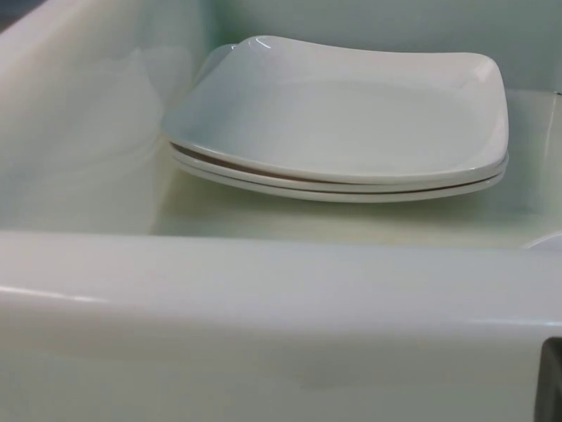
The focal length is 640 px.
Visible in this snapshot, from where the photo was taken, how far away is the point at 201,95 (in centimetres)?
50.0

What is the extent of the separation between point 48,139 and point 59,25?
0.060 m

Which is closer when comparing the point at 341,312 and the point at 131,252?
the point at 341,312

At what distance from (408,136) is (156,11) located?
0.199 m

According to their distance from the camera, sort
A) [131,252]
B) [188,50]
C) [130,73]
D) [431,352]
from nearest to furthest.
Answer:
[431,352] → [131,252] → [130,73] → [188,50]

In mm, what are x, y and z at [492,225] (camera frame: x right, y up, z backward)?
(140, -10, -411)

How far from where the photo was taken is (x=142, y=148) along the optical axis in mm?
408

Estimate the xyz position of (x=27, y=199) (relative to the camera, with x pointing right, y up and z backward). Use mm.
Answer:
(-105, 5, -281)

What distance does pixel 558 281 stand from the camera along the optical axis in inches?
5.65

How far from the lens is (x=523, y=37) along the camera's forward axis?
1.905ft

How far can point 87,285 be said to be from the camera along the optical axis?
0.150 metres

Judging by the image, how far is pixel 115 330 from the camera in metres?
0.147

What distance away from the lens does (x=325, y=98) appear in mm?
536

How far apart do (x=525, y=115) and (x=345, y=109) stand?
17.2cm

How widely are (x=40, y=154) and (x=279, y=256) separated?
0.175 m

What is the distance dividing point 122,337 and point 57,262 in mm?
25

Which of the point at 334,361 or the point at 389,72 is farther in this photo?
the point at 389,72

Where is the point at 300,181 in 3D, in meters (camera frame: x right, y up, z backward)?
(0.012, 0.018, -0.391)

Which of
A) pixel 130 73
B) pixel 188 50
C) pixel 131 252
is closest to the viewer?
pixel 131 252

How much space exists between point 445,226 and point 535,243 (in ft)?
0.189

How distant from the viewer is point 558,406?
0.323 feet

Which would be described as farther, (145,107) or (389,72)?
(389,72)

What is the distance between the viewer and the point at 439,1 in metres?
0.570
